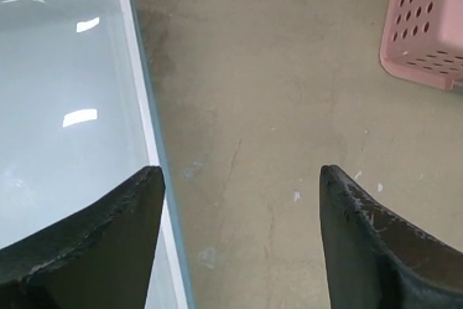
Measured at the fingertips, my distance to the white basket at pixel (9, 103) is 25.5 cm.
